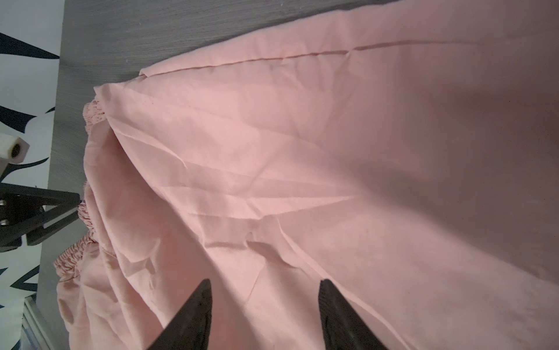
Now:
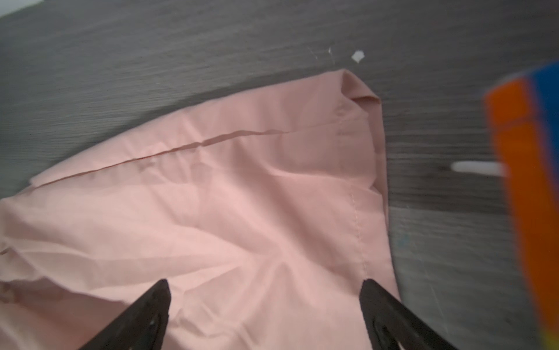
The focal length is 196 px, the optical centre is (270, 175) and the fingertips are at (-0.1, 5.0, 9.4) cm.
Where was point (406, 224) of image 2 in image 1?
out of view
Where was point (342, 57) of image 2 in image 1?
out of view
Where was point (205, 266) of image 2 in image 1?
[298, 194]
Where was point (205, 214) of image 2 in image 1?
[329, 131]
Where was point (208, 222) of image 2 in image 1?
[330, 141]
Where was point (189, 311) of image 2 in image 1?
[265, 236]
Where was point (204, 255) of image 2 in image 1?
[301, 183]
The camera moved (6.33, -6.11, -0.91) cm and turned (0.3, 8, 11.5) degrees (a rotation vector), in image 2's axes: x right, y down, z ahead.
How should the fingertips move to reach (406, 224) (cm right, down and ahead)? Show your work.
Match in image 1: out of view, so can't triangulate
Estimated depth ~ 12.9 cm
Right of the camera ~ 9.0 cm
Down from the camera ~ 3.0 cm
Offset = (right, down, depth) - fingertips = (9.0, 3.0, 12.9) - (-0.1, 5.0, 9.4) = (9.1, -2.0, 3.5) cm
Between the fingers? no
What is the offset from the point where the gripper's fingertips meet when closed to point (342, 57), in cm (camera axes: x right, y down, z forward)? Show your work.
Match in image 1: out of view, so can't triangulate
Estimated depth ~ 13.7 cm
Right of the camera ~ 5.1 cm
Down from the camera ~ -7.7 cm
Offset = (right, down, depth) - fingertips = (5.1, -7.7, 13.7) - (-0.1, 5.0, 9.4) = (5.2, -12.7, 4.3) cm
Between the fingers? no
